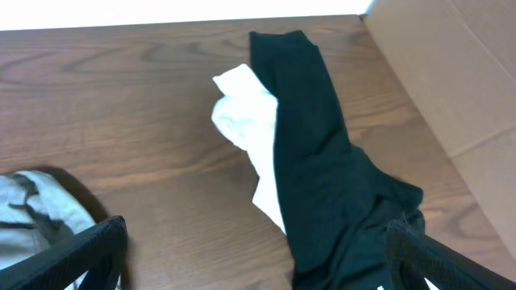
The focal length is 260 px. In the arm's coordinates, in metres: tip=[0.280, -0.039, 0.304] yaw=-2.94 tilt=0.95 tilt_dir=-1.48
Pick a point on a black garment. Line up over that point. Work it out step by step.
Black garment: pixel (341, 198)
Going straight down, the gripper lands at: (220, 275)
Error right in the picture ~ 0.170 m
Error up in the picture ~ 0.104 m
Picture right, in the arm's axes = (cos(yaw), sin(yaw)) = (cos(-2.94), sin(-2.94)) = (-0.980, -0.200)
Picture up, in the arm's axes = (-sin(yaw), cos(yaw)) = (0.200, -0.980)
Move = error right * picture right + error up * picture up = 0.170 * (-0.980, -0.200) + 0.104 * (0.200, -0.980) = (-0.146, -0.136) m
New position = tip + move = (0.280, -0.039) + (-0.146, -0.136) = (0.134, -0.175) m
Distance to move = sqrt((-0.146)**2 + (-0.136)**2) = 0.200 m
Already lined up (within 0.02 m)? 0.200 >= 0.02, so no
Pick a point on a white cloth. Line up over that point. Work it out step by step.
White cloth: pixel (244, 109)
Going straight down, the gripper lands at: (220, 275)
Error right in the picture ~ 0.023 m
Error up in the picture ~ 0.268 m
Picture right, in the arm's axes = (cos(yaw), sin(yaw)) = (cos(-2.94), sin(-2.94)) = (-0.980, -0.200)
Picture up, in the arm's axes = (-sin(yaw), cos(yaw)) = (0.200, -0.980)
Move = error right * picture right + error up * picture up = 0.023 * (-0.980, -0.200) + 0.268 * (0.200, -0.980) = (0.031, -0.267) m
New position = tip + move = (0.280, -0.039) + (0.031, -0.267) = (0.311, -0.306) m
Distance to move = sqrt(0.031**2 + (-0.267)**2) = 0.269 m
Already lined up (within 0.02 m)? 0.269 >= 0.02, so no
